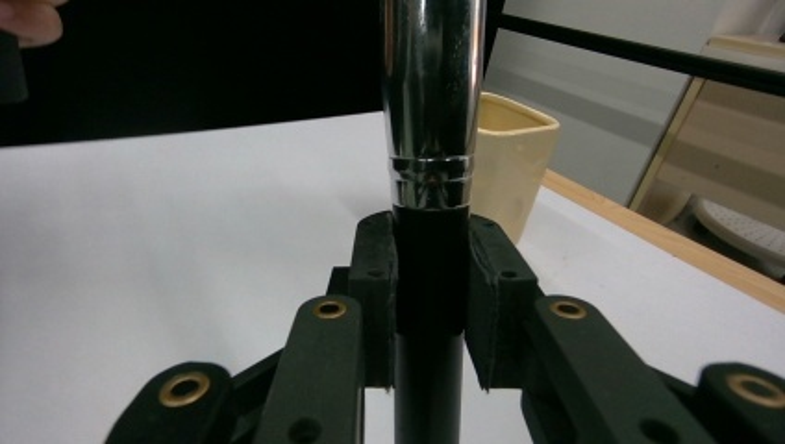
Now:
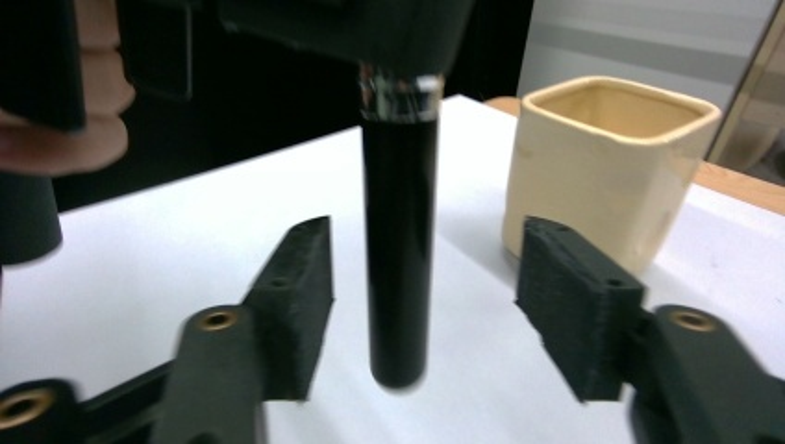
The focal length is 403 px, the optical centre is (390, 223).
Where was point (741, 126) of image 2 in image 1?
[656, 184]
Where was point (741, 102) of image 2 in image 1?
[656, 163]
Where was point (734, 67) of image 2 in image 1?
[650, 131]
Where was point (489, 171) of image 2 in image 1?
hidden
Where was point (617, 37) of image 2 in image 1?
[562, 92]
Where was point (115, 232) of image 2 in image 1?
[46, 172]
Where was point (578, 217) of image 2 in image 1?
hidden
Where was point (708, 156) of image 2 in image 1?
[628, 207]
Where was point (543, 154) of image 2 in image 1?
hidden
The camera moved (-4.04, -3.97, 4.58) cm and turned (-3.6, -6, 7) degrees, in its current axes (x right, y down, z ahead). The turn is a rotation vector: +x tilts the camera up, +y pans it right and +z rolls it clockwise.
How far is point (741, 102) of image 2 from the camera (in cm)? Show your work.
In image 1: (656, 163)
Lens distortion: small
Without the rotation = (656, 163) rotated by (3.6, 6, -7) degrees = (714, 93)
Disparity in x = 714 - 741 = -27 px
Pixels from centre = 714 - 390 = 324 px
Depth = (focal length · move right - pixels from centre · move ahead) / disparity = (403 · (-4.04) - 324 · 4.58) / (-27) = (-1628.12 - 1483.92) / (-27) = -3112.04 / (-27) = 115.3 cm
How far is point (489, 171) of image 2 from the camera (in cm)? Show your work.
In image 1: hidden, so can't triangulate
Estimated depth ≈ 38.4 cm
